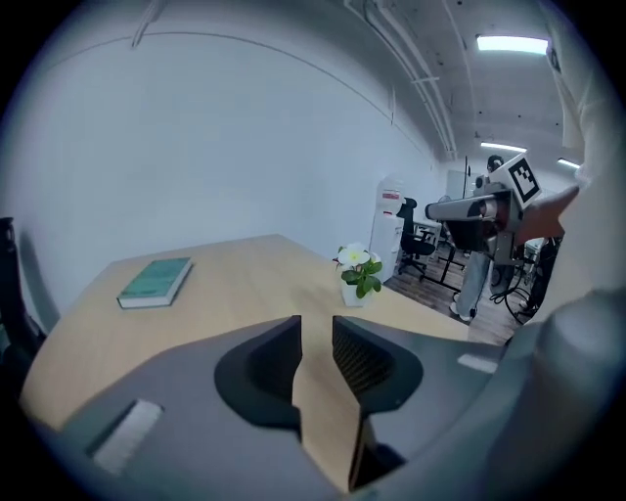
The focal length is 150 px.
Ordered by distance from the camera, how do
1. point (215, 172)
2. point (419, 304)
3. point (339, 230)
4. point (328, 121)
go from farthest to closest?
point (339, 230)
point (328, 121)
point (215, 172)
point (419, 304)

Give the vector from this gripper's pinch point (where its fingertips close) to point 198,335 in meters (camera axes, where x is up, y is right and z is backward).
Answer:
(-0.107, -0.223, -0.097)

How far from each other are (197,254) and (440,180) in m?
5.51

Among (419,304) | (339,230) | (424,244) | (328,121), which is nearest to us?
(419,304)

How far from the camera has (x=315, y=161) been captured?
991 millimetres

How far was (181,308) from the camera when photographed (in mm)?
258

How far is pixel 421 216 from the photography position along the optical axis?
9.263ft

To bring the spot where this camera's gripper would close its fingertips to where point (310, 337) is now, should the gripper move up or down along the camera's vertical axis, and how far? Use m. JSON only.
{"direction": "down", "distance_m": 0.105}

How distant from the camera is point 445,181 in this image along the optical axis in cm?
356.8

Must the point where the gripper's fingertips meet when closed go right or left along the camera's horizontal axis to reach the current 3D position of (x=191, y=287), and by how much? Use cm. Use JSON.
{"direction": "left", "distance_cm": 35.6}

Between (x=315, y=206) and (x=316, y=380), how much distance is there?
1.07 m

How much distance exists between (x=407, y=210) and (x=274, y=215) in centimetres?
205.3

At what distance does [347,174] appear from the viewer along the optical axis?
48.01 inches

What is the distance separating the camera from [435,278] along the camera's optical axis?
1.88m

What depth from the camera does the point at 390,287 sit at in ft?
5.52

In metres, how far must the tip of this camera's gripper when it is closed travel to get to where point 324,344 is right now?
0.16

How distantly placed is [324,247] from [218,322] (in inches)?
43.29

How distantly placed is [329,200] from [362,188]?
476 mm

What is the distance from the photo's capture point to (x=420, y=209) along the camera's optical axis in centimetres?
268.8

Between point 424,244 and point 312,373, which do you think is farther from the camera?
point 424,244

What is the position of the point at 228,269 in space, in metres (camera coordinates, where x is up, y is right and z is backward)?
(-0.071, -0.292, -0.457)

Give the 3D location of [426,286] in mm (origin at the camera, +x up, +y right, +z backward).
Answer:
(-512, 1523, -1688)

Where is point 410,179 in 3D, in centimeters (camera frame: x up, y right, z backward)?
(114.7, 158.8, -206.9)

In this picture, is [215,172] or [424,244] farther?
[424,244]

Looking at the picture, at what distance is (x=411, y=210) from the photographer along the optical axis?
2.06m

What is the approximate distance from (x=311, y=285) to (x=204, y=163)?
797 mm

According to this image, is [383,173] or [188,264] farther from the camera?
[383,173]
